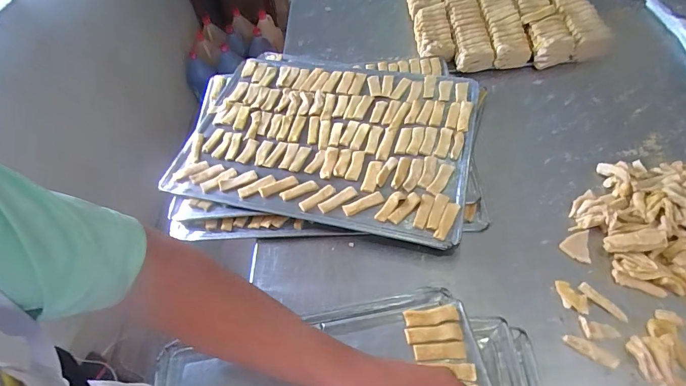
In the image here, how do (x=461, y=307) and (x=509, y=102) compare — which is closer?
(x=461, y=307)

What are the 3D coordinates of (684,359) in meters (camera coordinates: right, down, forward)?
(0.352, 0.172, 0.384)

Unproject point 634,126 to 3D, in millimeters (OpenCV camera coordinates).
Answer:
(466, -106, 595)

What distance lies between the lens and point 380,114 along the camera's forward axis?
2.075ft

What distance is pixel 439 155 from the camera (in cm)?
56.0

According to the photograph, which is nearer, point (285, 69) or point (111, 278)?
point (111, 278)

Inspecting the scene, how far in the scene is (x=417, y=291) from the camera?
447mm

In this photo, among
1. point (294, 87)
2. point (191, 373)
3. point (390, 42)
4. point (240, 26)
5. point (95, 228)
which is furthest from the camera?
point (240, 26)

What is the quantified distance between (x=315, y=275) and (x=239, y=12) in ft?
7.743

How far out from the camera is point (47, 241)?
0.270m

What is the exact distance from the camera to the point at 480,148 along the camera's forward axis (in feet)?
1.981

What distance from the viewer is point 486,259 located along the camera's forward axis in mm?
480

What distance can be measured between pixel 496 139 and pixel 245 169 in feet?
1.347

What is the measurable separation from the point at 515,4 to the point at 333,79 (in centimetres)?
42.2

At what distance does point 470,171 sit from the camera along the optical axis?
1.795ft

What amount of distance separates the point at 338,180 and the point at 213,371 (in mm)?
296

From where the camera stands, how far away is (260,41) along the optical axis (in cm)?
230.7

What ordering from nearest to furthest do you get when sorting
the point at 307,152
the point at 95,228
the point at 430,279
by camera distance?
the point at 95,228
the point at 430,279
the point at 307,152

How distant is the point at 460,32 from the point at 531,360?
607mm

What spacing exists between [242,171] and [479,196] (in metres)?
0.361

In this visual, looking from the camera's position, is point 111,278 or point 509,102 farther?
point 509,102

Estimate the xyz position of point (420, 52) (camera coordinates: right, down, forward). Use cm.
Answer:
(15.3, -27.8, 73.5)

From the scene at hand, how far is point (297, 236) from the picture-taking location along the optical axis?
53.2cm
